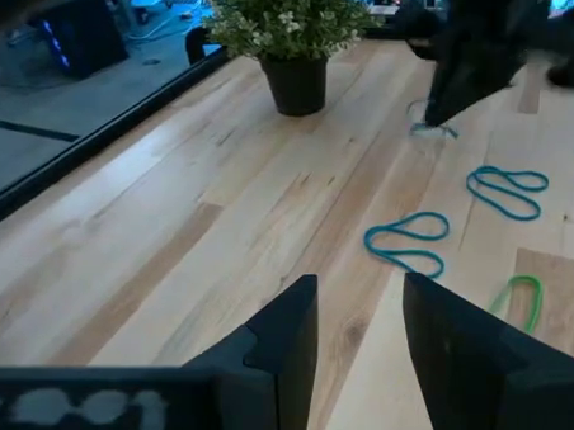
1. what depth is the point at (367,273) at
32.0 centimeters
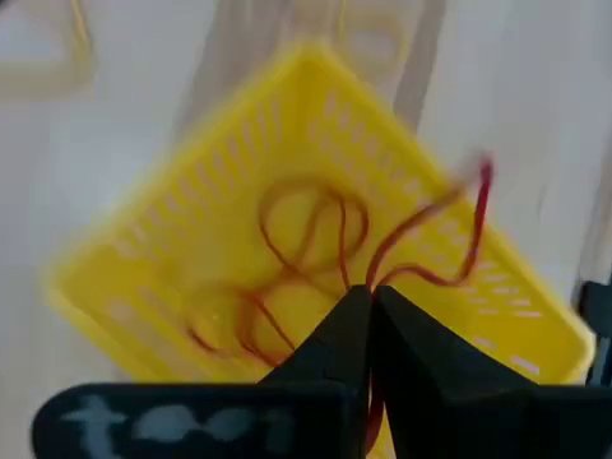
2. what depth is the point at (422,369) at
6.5 centimeters
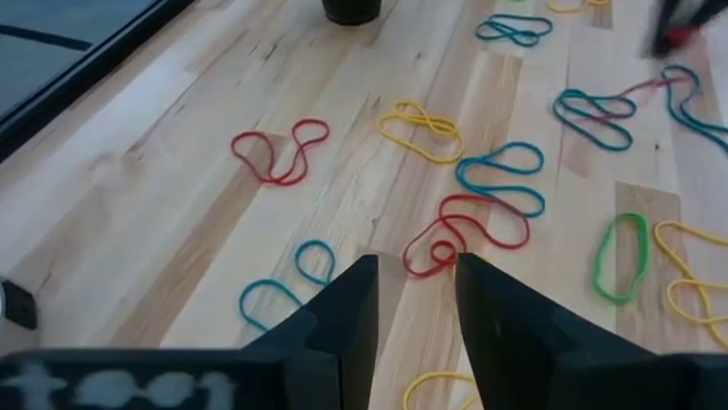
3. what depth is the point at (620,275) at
26.7 centimeters
